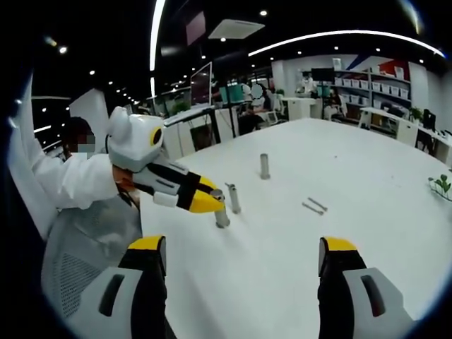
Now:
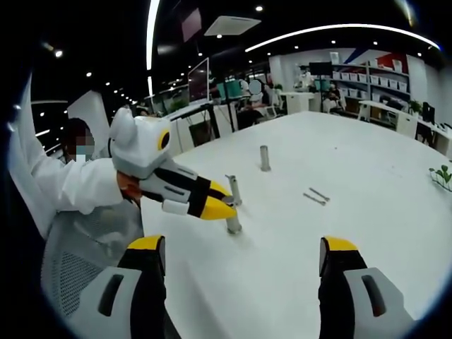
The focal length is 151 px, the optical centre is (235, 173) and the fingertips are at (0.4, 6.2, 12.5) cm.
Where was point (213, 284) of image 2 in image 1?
[211, 287]
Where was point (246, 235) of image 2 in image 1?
[244, 241]
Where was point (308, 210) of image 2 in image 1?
[306, 220]
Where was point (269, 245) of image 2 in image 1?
[267, 252]
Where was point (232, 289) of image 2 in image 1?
[229, 292]
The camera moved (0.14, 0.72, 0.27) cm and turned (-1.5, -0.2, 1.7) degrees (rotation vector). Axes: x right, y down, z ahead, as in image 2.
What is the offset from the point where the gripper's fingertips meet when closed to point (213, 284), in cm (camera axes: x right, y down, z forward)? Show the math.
Match in image 1: (211, 287)
Lens distortion: too large to triangulate
Depth by eye ≈ 16.2 cm
Right of the camera ≈ -3.0 cm
Down from the camera ≈ 15.3 cm
From the fingertips = (right, down, depth) - fingertips = (-3.0, 15.3, 16.2) - (0.4, 6.2, 12.5) = (-3.4, 9.1, 3.7) cm
If I closed now, would that point be between the fingertips? no
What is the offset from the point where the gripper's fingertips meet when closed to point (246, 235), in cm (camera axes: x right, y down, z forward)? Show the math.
Match in image 1: (244, 241)
Lens distortion: small
Corrected for the turn = (244, 241) rotated by (1.5, 0.2, -1.7) degrees = (246, 236)
Shift in y = 236 - 235 = 1 px, too small to triangulate
Depth by eye ≈ 22.9 cm
Right of the camera ≈ 1.8 cm
Down from the camera ≈ 10.1 cm
From the fingertips = (right, down, depth) - fingertips = (1.8, 10.1, 22.9) - (0.4, 6.2, 12.5) = (1.4, 3.9, 10.4) cm
If I closed now, would that point be between the fingertips? no
